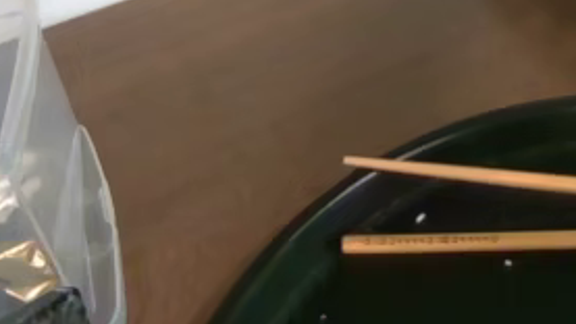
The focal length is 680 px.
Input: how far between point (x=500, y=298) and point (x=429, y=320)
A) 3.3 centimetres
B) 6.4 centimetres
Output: A)
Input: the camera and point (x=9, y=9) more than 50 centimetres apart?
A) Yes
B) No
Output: B)
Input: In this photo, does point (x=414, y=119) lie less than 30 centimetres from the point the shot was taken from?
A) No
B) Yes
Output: A)
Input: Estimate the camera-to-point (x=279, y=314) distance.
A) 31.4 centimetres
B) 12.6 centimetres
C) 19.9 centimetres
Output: A)
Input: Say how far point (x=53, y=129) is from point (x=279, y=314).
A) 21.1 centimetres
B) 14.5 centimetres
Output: B)
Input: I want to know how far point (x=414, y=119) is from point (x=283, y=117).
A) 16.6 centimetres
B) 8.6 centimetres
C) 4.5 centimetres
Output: B)
